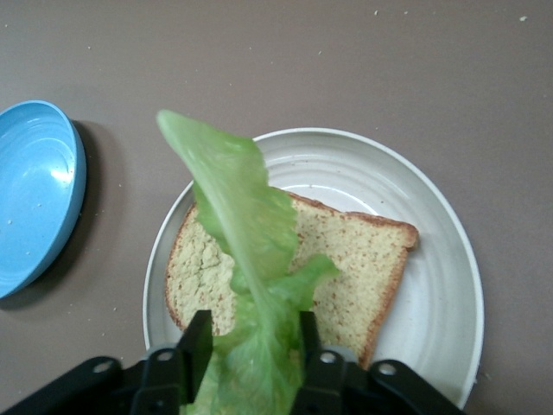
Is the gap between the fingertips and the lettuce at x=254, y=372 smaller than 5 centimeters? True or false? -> True
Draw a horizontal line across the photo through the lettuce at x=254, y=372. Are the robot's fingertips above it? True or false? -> True
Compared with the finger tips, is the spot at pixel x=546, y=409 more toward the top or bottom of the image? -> Bottom
